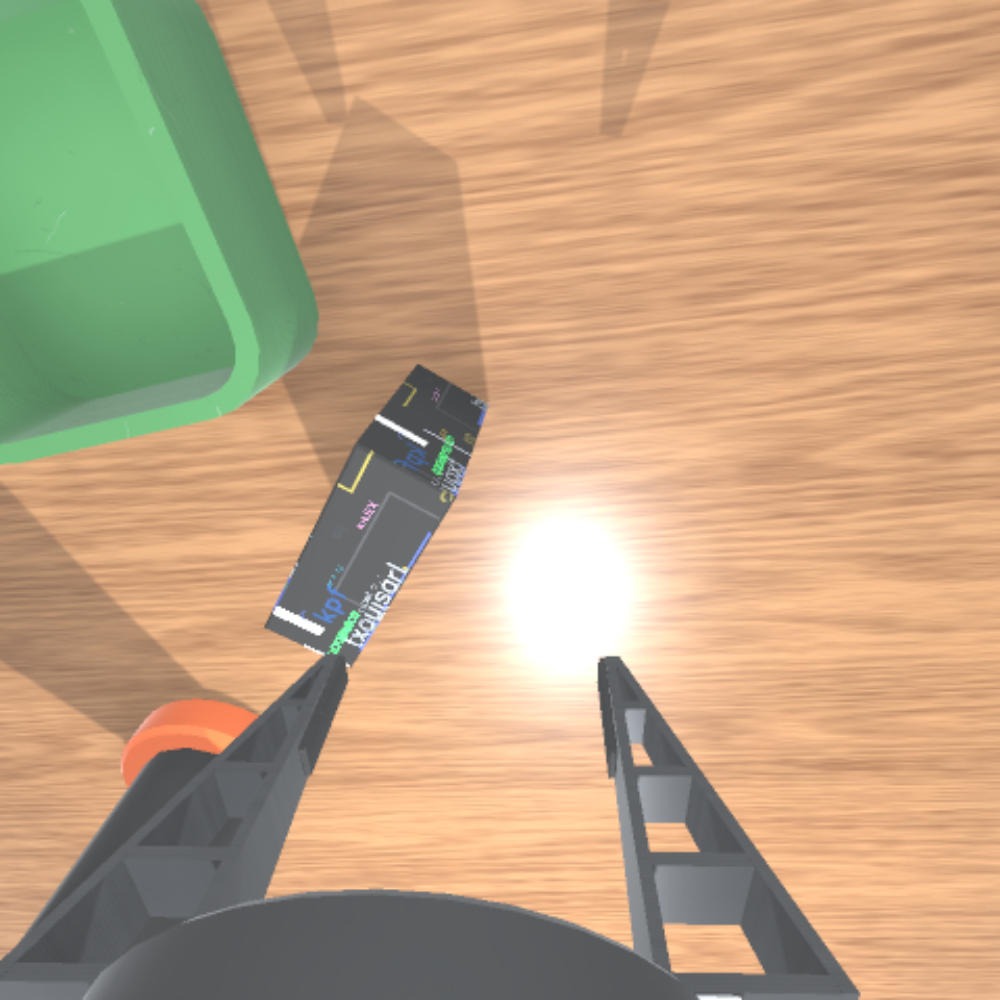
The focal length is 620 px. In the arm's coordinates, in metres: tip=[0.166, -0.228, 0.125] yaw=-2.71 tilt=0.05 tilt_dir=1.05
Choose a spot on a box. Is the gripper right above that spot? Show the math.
Box: pixel (380, 515)
Where the gripper would land: (511, 470)
Error right in the image ~ -0.031 m
Error up in the image ~ 0.022 m (measured in the arm's xy plane; from this camera angle, the point appears below the landing spot)
Image right, in the arm's axes = (cos(yaw), sin(yaw)) = (cos(-2.71), sin(-2.71)) = (-0.908, -0.418)
Image up, in the arm's axes = (-sin(yaw), cos(yaw)) = (0.418, -0.908)
Move = error right * image right + error up * image up = -0.031 * (-0.908, -0.418) + 0.022 * (0.418, -0.908) = (0.037, -0.007) m
New position = tip + move = (0.166, -0.228) + (0.037, -0.007) = (0.203, -0.235) m
Distance to move = sqrt(0.037**2 + (-0.007)**2) = 0.038 m
Lined up (within 0.02 m)? 0.038 >= 0.02, so no
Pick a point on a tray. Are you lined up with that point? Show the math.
Tray: pixel (67, 223)
Where the gripper would land: (511, 470)
Error right in the image ~ -0.152 m
Error up in the image ~ 0.092 m
Image right, in the arm's axes = (cos(yaw), sin(yaw)) = (cos(-2.71), sin(-2.71)) = (-0.908, -0.418)
Image up, in the arm's axes = (-sin(yaw), cos(yaw)) = (0.418, -0.908)
Move = error right * image right + error up * image up = -0.152 * (-0.908, -0.418) + 0.092 * (0.418, -0.908) = (0.176, -0.020) m
New position = tip + move = (0.166, -0.228) + (0.176, -0.020) = (0.342, -0.248) m
Distance to move = sqrt(0.176**2 + (-0.020)**2) = 0.177 m
Lined up (within 0.02 m)? 0.177 >= 0.02, so no
